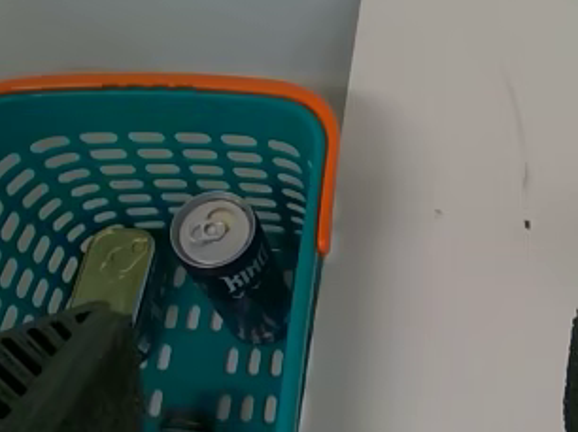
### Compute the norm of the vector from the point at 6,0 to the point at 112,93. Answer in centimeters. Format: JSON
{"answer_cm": 24.5}

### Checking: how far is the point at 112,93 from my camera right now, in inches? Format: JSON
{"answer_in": 20.5}

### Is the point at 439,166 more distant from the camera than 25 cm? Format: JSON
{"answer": true}

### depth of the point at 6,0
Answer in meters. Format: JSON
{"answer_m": 0.699}

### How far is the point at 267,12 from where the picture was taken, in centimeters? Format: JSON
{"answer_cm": 65.5}

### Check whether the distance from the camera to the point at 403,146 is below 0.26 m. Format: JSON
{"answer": false}

